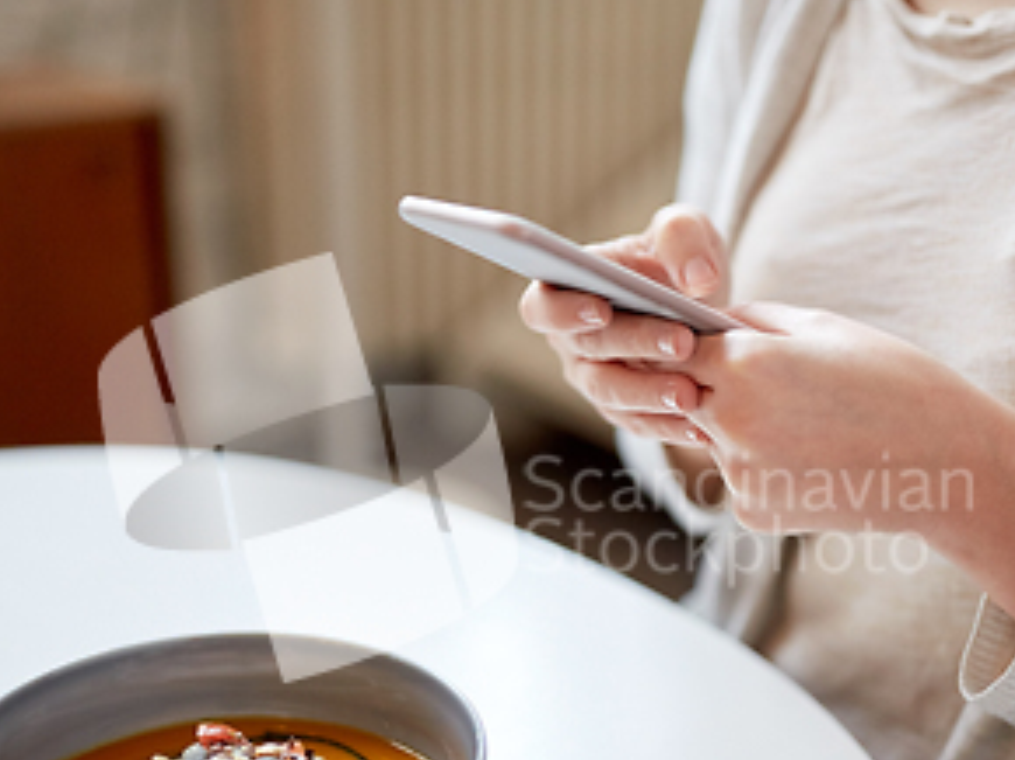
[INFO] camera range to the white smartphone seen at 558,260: 74.9 centimetres
